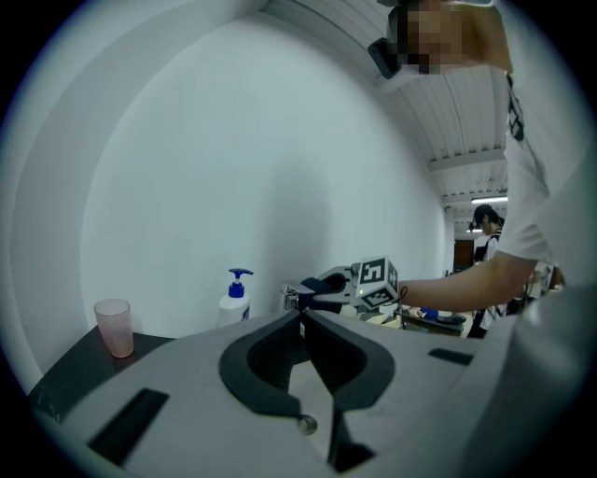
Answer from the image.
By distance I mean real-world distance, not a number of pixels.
What's the spatial distance between point <404, 242> and point <240, 187>?
Answer: 108.0 cm
What's the spatial distance between point <305, 131> and point <381, 209>?
Answer: 54.7 cm
What's the spatial distance between point <208, 265> and point <409, 230>?
Answer: 126.8 cm
